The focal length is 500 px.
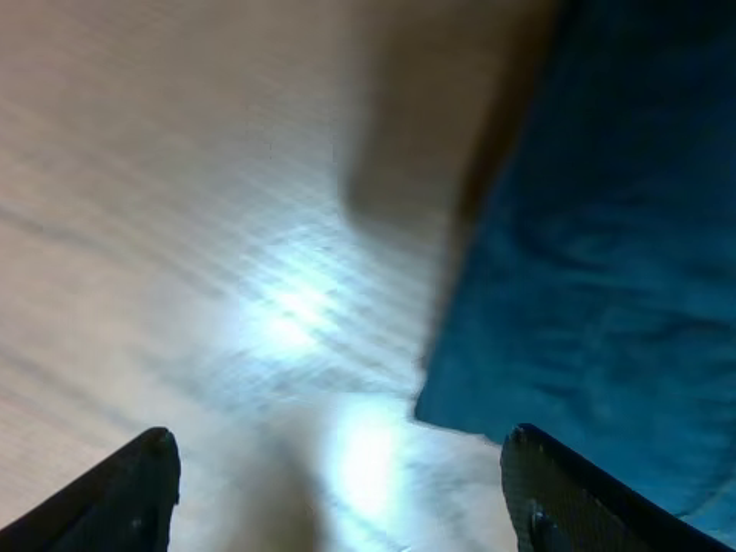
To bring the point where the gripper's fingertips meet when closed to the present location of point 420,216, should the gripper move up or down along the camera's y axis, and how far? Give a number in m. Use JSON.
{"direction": "up", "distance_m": 0.054}

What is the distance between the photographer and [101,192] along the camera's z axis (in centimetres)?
17.5

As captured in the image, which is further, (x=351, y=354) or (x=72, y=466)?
(x=72, y=466)

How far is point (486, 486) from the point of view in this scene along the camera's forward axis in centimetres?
19.6

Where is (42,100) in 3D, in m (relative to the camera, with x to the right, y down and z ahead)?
(-0.114, -0.062, 0.167)

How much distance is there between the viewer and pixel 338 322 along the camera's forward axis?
18.2cm

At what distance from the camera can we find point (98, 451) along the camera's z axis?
0.694 ft

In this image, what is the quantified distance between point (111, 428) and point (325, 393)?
0.10m

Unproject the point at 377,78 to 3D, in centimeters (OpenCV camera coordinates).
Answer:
(0.3, -6.2, 15.6)

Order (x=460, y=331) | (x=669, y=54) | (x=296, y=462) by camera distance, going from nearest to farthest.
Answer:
(x=669, y=54)
(x=460, y=331)
(x=296, y=462)

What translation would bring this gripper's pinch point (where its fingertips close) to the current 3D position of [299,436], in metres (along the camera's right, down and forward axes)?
(-0.021, 0.030, 0.103)

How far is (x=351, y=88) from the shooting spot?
15.7 cm

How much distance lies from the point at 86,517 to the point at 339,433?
14.1 cm

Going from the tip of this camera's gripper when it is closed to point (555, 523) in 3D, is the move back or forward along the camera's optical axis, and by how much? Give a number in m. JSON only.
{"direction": "back", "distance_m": 0.017}

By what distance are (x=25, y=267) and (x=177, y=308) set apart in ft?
0.21

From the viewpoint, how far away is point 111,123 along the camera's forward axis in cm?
16.8

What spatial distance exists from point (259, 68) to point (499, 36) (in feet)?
0.24

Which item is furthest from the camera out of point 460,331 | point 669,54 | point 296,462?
point 296,462

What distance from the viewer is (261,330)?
18.6 centimetres

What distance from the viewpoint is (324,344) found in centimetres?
18.5

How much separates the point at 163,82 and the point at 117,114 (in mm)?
21

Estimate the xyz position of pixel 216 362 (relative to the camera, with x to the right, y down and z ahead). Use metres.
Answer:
(-0.059, 0.034, 0.192)

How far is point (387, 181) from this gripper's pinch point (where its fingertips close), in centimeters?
9.6

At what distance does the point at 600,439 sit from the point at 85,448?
212 mm

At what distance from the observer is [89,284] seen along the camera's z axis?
18.7 centimetres

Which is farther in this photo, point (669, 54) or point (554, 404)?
point (554, 404)

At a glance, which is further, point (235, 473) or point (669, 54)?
point (235, 473)
